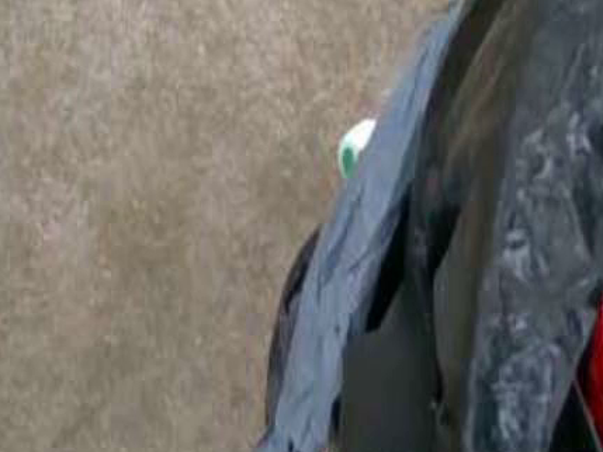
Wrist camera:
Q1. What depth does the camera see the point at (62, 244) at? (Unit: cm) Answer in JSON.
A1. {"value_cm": 35.7}

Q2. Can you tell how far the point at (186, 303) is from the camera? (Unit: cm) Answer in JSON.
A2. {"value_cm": 36.6}

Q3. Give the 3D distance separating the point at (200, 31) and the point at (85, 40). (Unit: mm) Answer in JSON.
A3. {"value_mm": 64}

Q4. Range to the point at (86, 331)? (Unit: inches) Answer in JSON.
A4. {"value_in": 13.6}

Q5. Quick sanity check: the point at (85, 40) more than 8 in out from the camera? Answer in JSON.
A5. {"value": true}

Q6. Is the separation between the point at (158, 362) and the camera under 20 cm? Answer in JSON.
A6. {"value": false}

